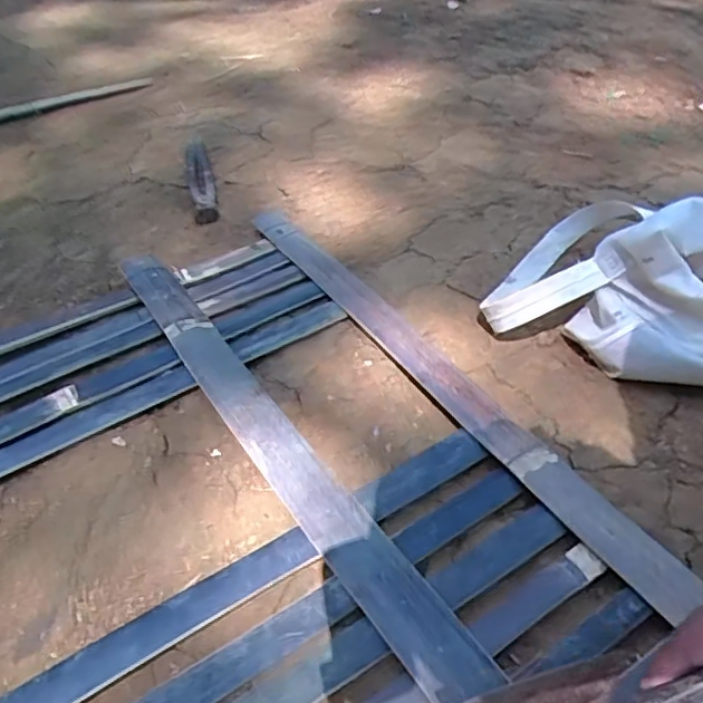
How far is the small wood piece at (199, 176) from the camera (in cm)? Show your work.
Opposite edges: (193, 140), (209, 223)
Actual size ≈ 11.6 cm
Size in pixels = √((209 − 193)² + (223 − 140)²) = 85 px
Focal length ≈ 690 px
Distance = focal length × actual size / size in pixels = 690 × 11.6 / 85 = 94.2 cm
